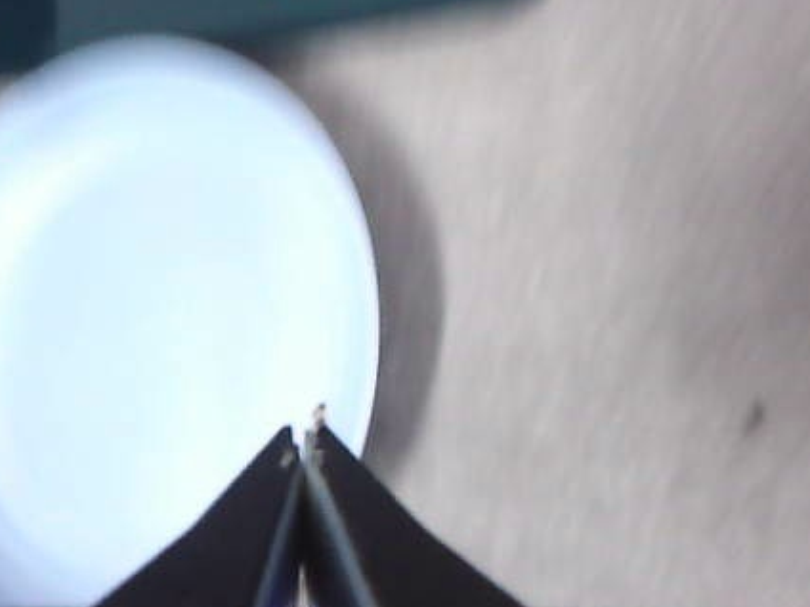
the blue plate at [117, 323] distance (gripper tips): 0.187m
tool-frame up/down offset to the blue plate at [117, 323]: down 0.049m
